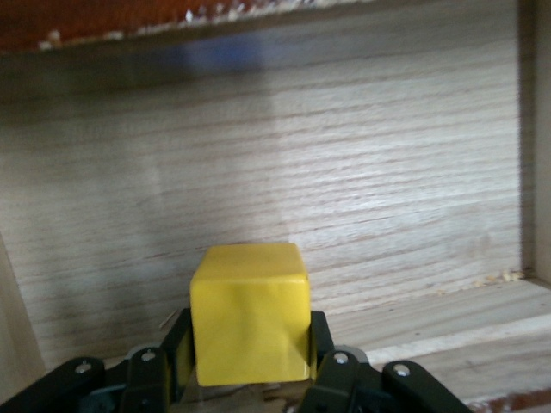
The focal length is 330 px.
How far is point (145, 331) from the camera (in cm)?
19.0
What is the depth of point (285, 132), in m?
0.179
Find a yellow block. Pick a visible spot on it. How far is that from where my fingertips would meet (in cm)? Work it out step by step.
Where the fingertips would meet: at (255, 329), depth ≈ 16.4 cm
Yellow block: at (250, 288), depth ≈ 14.0 cm
Forward = object depth - fingertip depth = 14.0 - 16.4 = -2.4 cm
Right of the fingertips ≈ -0.1 cm
Down from the fingertips ≈ -2.6 cm
Straight-line distance = √(forward² + right² + down²) = √((-2.4)² + (-0.1)² + (-2.6)²) = 3.5 cm
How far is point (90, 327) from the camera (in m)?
0.187
